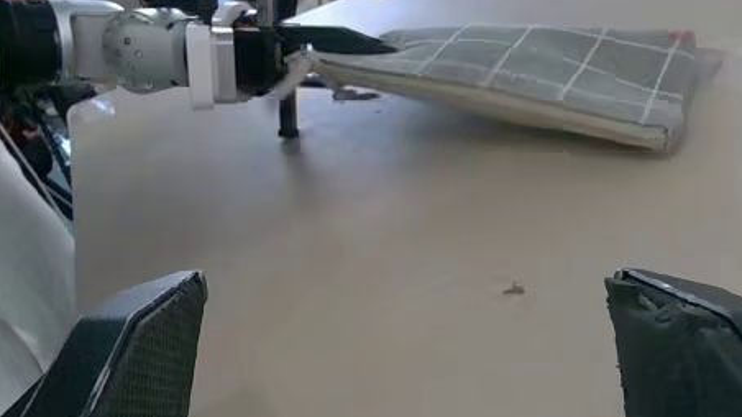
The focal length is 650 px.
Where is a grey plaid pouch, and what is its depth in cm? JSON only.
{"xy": [618, 84], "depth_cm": 34.7}
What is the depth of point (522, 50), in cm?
37.9
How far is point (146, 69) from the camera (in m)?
0.411
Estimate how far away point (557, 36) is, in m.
0.387
